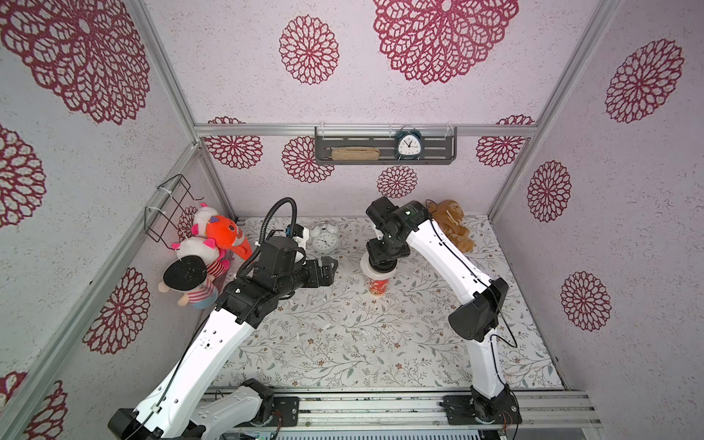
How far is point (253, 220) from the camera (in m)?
1.238
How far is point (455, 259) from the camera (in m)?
0.544
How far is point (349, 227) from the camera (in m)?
1.213
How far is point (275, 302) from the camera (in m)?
0.503
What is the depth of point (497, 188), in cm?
116.8
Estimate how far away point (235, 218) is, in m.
1.262
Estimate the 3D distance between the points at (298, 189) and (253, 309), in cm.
78.8
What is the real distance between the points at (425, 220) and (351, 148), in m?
0.449
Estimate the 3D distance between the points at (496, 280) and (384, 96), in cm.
67.2
